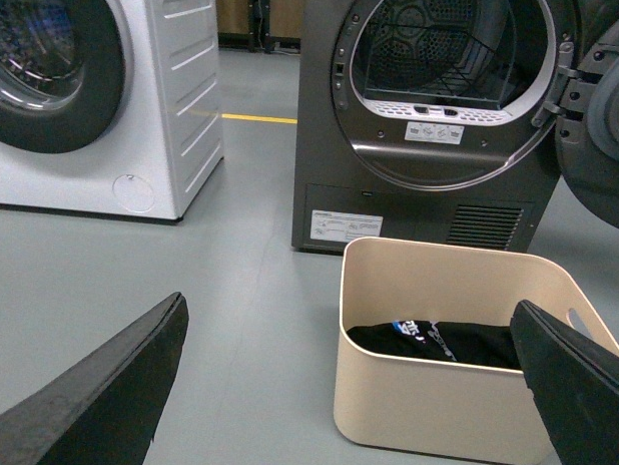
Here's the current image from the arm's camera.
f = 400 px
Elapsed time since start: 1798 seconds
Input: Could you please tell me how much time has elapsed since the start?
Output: 1798 seconds
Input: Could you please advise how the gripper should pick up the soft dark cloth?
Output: Reach down from above, pinch a raised fold of the fabric gently, and lift it straight up so it clears the sides around it.
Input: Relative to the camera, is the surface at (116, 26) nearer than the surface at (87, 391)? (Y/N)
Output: N.
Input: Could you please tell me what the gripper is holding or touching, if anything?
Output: The gripper's jaws are wide apart and don't appear to be holding anything.
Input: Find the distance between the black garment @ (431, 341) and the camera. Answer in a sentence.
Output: The black garment @ (431, 341) sits about 732 mm away.
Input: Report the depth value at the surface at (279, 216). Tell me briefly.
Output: Estimated at 1206 mm.
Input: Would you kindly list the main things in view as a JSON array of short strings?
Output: ["white front-loading machine", "dark grey front-loading machine with open door", "beige basket", "black cloth", "grey floor", "yellow floor line", "gripper jaws"]
